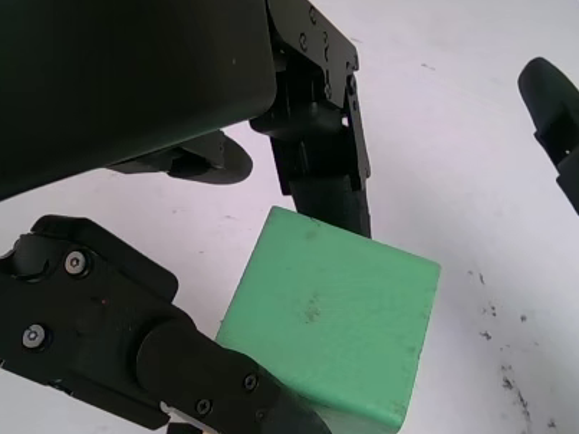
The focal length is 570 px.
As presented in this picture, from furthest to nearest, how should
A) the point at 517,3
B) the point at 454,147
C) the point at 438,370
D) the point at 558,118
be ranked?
the point at 517,3 → the point at 454,147 → the point at 438,370 → the point at 558,118

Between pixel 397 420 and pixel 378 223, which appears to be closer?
pixel 397 420

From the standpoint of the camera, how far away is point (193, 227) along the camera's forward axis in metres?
0.364

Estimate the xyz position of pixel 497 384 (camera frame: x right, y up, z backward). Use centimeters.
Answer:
(11.8, -9.5, -33.0)

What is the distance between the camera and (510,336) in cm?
35.1

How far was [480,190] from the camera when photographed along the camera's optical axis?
0.421 meters

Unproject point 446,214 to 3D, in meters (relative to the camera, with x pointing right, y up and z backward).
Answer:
(0.107, 0.001, -0.403)

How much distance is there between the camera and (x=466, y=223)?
1.313ft

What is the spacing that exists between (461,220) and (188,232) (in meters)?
0.187

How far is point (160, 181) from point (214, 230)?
0.054 m

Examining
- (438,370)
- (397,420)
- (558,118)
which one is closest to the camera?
(397,420)

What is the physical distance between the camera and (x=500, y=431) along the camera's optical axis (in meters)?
0.314

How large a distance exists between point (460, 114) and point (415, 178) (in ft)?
0.290

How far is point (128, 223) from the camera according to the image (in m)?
0.357

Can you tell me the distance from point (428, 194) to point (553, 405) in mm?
156

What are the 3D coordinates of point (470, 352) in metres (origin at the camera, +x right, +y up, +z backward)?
(0.105, -0.080, -0.340)

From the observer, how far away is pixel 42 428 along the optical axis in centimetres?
27.1

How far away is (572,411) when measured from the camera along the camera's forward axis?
1.073ft

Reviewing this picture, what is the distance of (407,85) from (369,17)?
0.095m

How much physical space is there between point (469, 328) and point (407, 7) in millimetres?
335

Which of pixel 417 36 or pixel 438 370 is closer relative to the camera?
pixel 438 370

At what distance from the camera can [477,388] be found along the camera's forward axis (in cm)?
32.6
